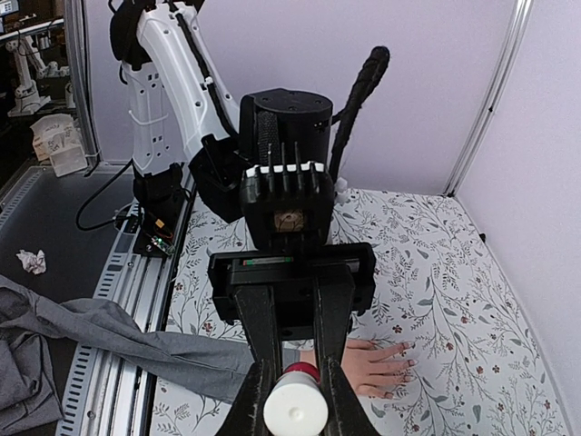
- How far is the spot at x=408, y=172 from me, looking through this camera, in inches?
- Its depth is about 32.5 in.
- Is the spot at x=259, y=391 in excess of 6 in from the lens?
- no
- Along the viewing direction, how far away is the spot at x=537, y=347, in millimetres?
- 460 mm, roughly.
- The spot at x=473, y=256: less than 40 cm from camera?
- no
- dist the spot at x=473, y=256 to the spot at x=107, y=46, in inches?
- My estimate is 38.1 in.
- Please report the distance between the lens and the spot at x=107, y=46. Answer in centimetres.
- Looks like 53.4 cm.
